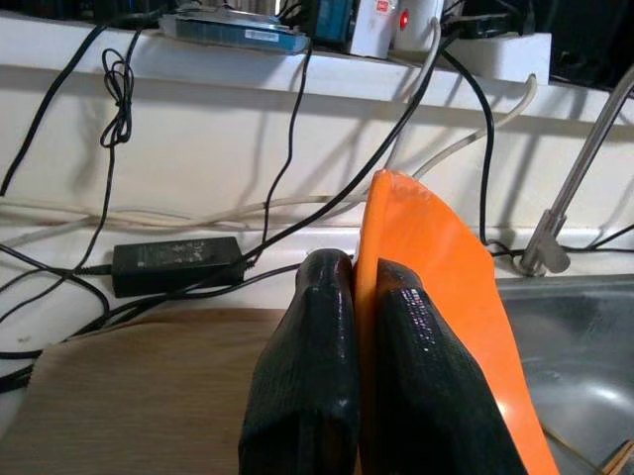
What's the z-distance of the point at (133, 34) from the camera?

Approx. 34.6 centimetres.

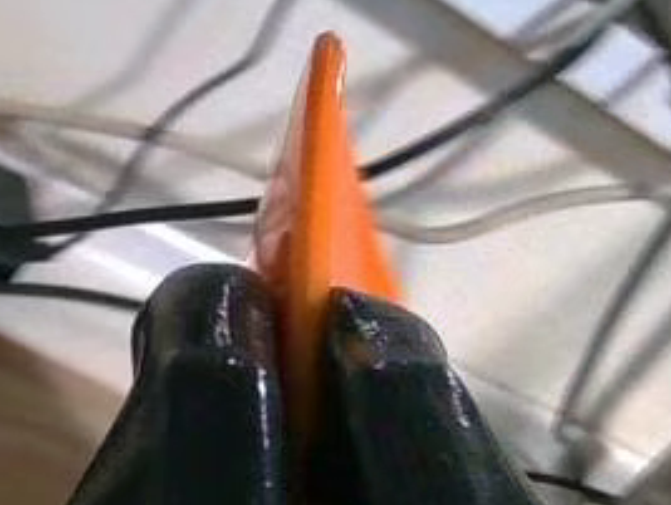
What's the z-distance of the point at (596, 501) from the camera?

Approx. 64.9 centimetres.

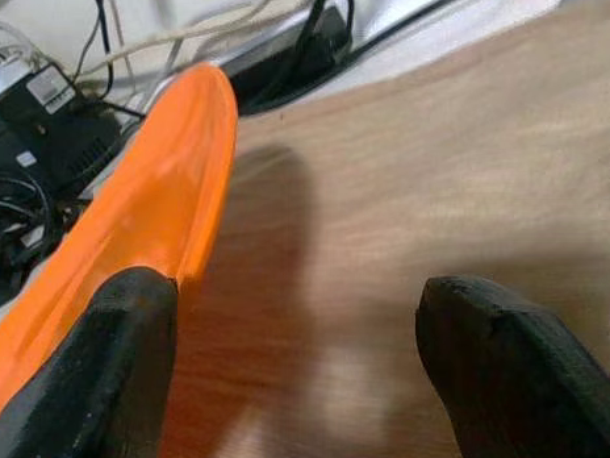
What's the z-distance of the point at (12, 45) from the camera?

Approx. 54.6 centimetres.

